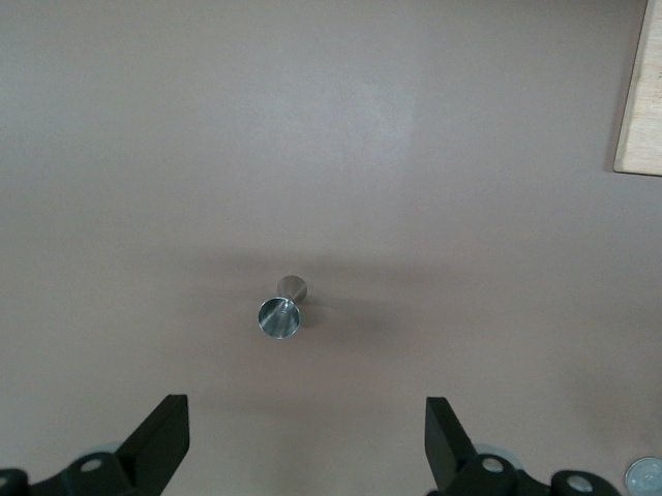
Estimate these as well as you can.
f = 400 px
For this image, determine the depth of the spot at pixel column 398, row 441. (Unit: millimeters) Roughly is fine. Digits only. 594
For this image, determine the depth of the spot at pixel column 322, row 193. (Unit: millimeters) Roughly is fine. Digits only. 529
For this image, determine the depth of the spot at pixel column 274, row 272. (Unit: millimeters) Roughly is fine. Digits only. 548
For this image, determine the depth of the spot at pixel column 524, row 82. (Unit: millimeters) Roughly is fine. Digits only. 502
